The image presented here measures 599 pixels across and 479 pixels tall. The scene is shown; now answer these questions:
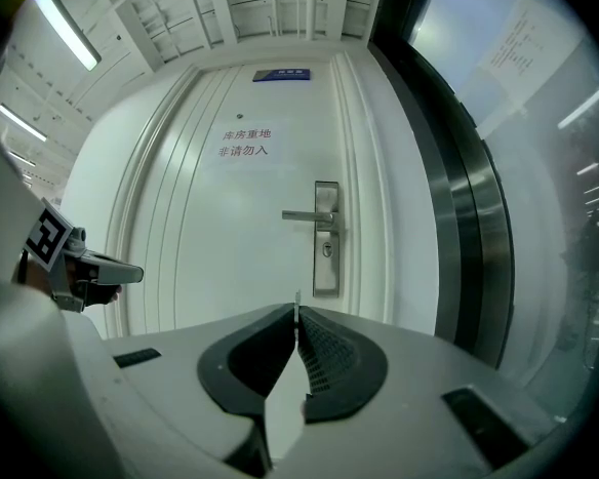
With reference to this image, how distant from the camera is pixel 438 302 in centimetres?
37.5

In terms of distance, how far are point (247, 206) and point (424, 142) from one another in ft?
2.33

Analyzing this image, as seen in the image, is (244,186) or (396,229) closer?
(396,229)

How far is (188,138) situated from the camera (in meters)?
0.50

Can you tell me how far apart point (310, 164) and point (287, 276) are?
1.171 ft

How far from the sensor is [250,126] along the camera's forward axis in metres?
0.50

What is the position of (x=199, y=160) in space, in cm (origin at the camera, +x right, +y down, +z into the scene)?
(-37.8, -29.1, 48.0)

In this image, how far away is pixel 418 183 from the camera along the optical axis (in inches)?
16.96

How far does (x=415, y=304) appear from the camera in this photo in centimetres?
37.3

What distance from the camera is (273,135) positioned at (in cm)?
49.0

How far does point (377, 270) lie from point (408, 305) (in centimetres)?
15.2

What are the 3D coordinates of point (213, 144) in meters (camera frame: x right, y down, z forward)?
(-0.333, -0.362, 0.490)

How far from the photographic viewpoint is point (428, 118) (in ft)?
1.38

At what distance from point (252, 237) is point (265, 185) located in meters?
0.17

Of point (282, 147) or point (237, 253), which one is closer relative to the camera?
point (237, 253)

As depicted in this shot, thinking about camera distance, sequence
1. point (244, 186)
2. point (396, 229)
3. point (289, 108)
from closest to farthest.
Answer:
point (396, 229)
point (244, 186)
point (289, 108)

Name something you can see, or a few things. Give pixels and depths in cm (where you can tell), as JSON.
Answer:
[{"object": "dark keyhole", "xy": [327, 247], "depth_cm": 42.6}, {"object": "key", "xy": [297, 298]}]

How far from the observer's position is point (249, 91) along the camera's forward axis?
0.54m
